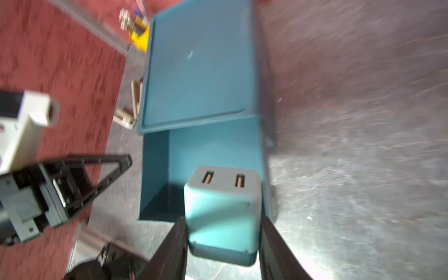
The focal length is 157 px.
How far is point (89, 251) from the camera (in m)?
0.554
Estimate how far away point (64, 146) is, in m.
0.572
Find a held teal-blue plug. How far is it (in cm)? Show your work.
Position in the image: (223, 207)
Opposite edges: (185, 213), (261, 218)
Apparent size = sqrt((261 - 185)^2 + (218 - 213)^2) = 76 px
Real size: about 3.9 cm
Depth = focal length * real size / apparent size = 157 * 3.9 / 76 = 8.1 cm
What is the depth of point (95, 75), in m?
0.654
